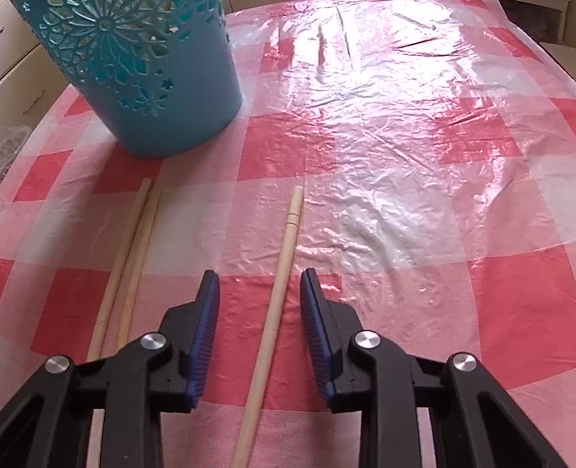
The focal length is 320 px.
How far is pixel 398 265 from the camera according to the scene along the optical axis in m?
0.132

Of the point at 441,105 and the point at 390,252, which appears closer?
the point at 390,252

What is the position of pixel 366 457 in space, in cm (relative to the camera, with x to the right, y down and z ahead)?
(1.7, 4.5, 5.2)

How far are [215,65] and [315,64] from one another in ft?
0.300

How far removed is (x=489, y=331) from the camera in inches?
4.17

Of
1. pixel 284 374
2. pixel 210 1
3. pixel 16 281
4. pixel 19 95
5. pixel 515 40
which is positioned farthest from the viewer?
pixel 19 95

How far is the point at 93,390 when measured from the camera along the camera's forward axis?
65mm

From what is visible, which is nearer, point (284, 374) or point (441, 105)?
point (284, 374)

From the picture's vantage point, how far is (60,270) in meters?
0.162

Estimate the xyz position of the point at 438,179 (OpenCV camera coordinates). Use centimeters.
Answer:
(7.7, -2.6, 15.0)

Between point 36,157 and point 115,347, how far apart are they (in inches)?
9.21

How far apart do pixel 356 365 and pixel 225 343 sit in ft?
0.216

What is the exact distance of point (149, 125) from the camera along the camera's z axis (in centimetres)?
17.5

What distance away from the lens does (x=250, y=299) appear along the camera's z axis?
13.7 centimetres

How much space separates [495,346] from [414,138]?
119 millimetres

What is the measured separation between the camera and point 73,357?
13.1 cm

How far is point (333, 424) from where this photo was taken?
0.102 m

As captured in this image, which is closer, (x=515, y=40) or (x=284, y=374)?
(x=284, y=374)

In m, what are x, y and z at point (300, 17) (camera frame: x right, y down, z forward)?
(0.017, -0.227, 0.285)

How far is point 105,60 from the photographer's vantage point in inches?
5.10

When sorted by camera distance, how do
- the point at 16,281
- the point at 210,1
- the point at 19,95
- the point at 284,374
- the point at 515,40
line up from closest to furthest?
the point at 284,374
the point at 210,1
the point at 16,281
the point at 515,40
the point at 19,95

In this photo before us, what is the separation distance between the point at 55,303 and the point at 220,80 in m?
0.171

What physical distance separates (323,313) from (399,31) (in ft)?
0.857
